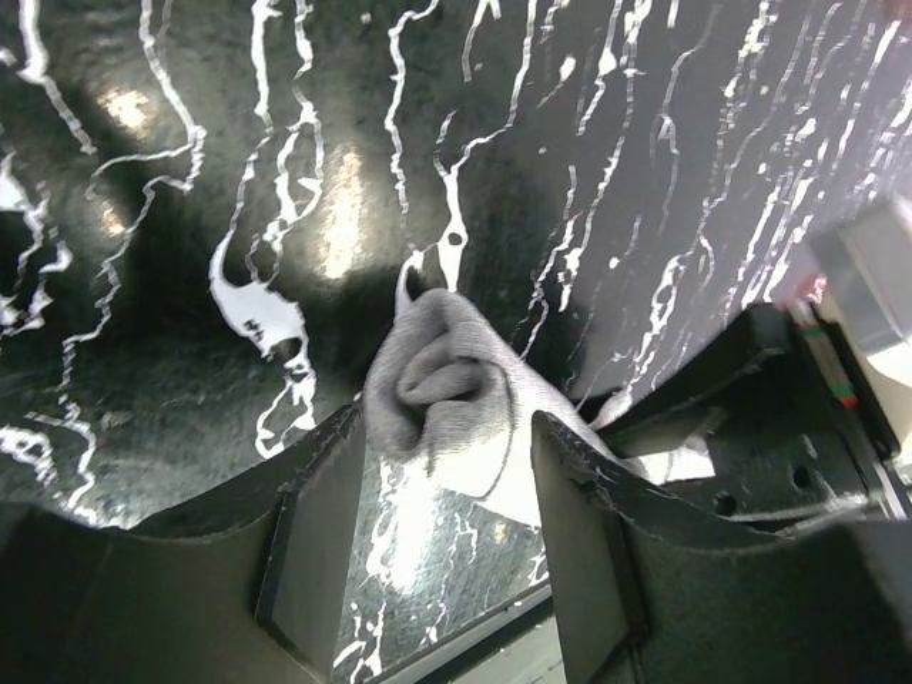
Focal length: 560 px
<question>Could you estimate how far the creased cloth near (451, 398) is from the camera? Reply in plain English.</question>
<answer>The depth of the creased cloth is 16.9 cm.</answer>
